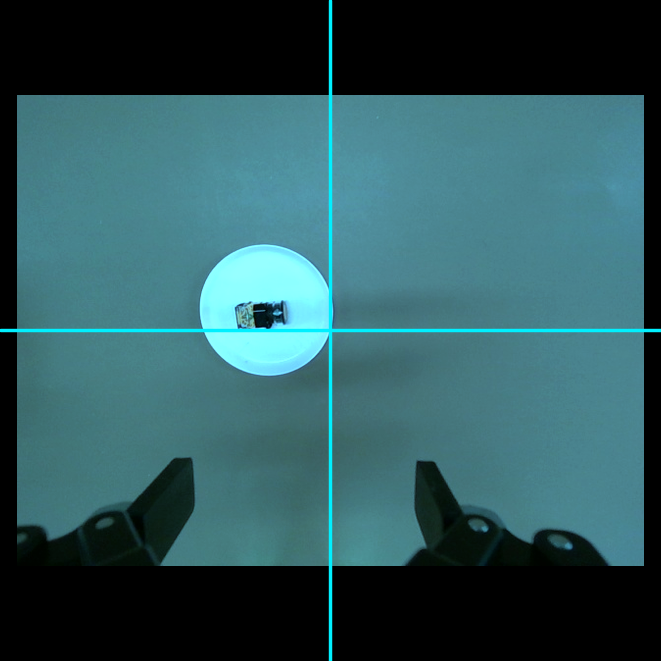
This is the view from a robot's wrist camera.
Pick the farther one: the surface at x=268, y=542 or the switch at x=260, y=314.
the surface at x=268, y=542
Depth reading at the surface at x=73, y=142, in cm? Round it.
49 cm
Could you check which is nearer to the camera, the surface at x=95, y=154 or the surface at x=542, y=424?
the surface at x=95, y=154
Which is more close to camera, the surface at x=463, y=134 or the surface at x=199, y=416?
the surface at x=463, y=134
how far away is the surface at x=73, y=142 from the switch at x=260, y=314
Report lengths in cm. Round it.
33 cm
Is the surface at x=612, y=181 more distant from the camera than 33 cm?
yes
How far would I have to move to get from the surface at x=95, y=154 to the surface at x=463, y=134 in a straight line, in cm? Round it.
49 cm
